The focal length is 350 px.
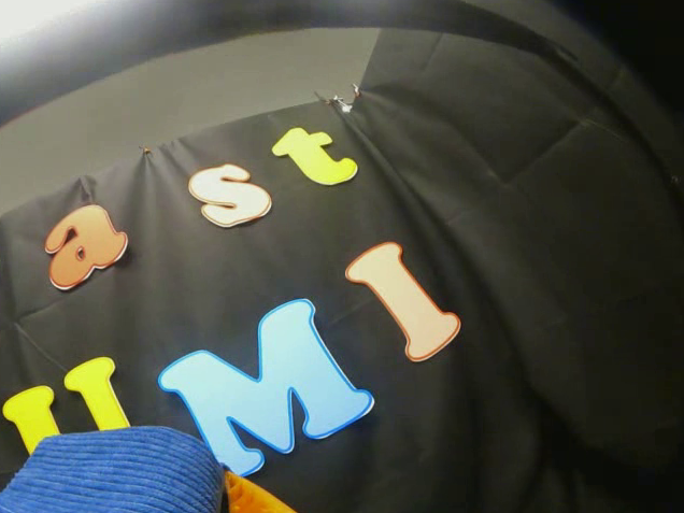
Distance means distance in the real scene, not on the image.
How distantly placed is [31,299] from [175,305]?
0.40m

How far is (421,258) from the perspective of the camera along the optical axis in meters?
0.92

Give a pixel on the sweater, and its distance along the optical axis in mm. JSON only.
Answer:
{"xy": [123, 486], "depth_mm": 76}

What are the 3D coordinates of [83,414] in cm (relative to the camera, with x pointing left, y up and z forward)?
(53.2, -38.3, 51.0)

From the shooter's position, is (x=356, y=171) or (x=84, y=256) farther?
(x=356, y=171)

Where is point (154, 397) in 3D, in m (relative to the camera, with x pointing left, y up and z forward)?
(0.372, -0.330, 0.578)

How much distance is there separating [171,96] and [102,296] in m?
1.98

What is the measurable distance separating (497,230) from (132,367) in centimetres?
94.3

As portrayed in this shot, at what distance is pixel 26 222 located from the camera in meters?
0.69

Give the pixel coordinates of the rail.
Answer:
(77,56)

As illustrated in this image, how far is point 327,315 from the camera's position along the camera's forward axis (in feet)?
2.53

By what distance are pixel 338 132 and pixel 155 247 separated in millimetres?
737

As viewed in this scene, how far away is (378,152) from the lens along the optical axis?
3.527ft

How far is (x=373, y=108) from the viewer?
1.05 meters

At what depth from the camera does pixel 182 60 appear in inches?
68.73

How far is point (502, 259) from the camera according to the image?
830 mm

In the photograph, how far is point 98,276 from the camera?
2.252 ft

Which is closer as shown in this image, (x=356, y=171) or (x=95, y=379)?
(x=95, y=379)
